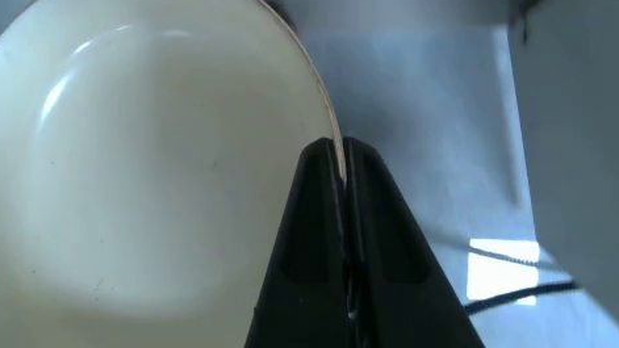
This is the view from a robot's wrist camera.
Input: What is the distance between the camera and the spot at (488, 301)? Answer in inches. No need to be exact.
Output: That's 36 inches.
Input: For this image, is the camera closer to the spot at (479, 8) or not, when compared with the spot at (475, 267)? Answer yes or no.
Output: Yes
Input: Looking at this photo, what's the depth of the spot at (355, 29)? Answer in inches. No need to be exact.
Output: Maybe 34 inches.
Input: Find the depth of the spot at (544, 139). Answer in inches. No need to be exact.
Output: Somewhere near 25 inches.
Input: Estimate the distance from the camera to the spot at (394, 61). Answer in inches. No need to be exact.
Output: I'd say 36 inches.
Input: how far is it the spot at (532, 242) to the spot at (394, 61)
Answer in inches. No need to be exact.
Output: Roughly 19 inches in a straight line.
Input: Find the distance between the spot at (532, 242) and the camera. Answer in inches. No need to be exact.
Output: Roughly 35 inches.
Input: Let me check the distance from the spot at (479, 8) to the spot at (355, 29). Answer in inches. No need to be exact.
Output: Somewhere around 9 inches.
